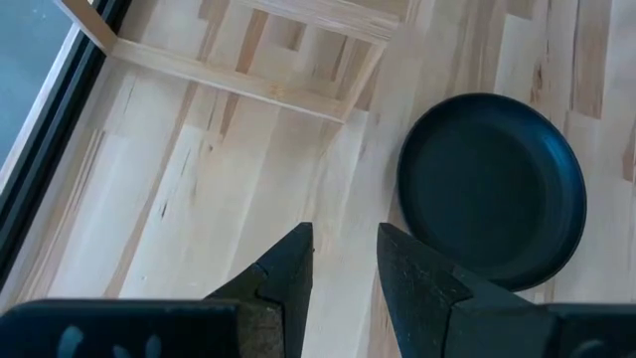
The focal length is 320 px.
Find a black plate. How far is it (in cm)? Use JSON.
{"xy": [491, 185], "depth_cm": 33.6}
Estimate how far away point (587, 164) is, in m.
0.360
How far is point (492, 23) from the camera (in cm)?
38.2
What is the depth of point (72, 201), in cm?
29.6
